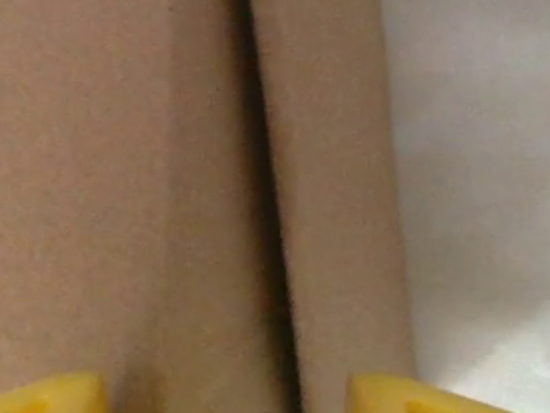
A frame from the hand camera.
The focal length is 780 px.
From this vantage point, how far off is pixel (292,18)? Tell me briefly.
It's 110 mm away.
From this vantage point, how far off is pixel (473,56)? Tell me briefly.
It's 145 mm away.
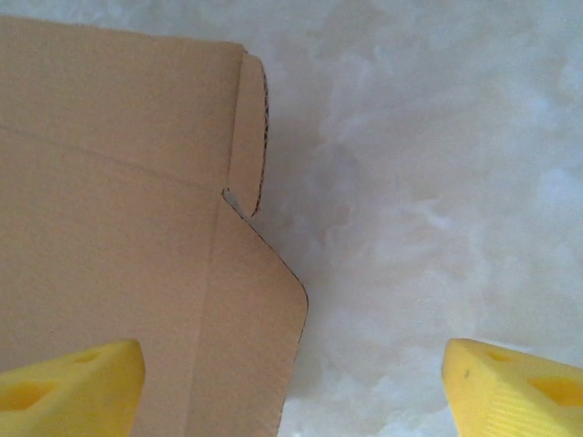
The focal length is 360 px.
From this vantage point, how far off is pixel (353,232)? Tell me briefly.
It's 178 mm away.
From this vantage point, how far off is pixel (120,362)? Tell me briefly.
It's 82 mm away.
